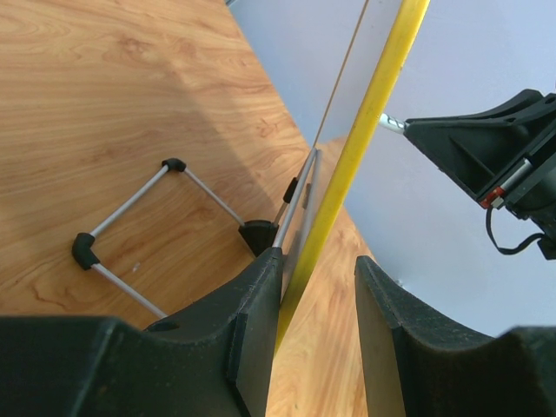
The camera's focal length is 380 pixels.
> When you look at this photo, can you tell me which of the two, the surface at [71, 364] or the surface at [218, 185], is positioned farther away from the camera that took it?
The surface at [218, 185]
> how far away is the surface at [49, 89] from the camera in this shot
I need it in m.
0.300 m
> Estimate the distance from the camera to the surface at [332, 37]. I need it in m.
0.740 m
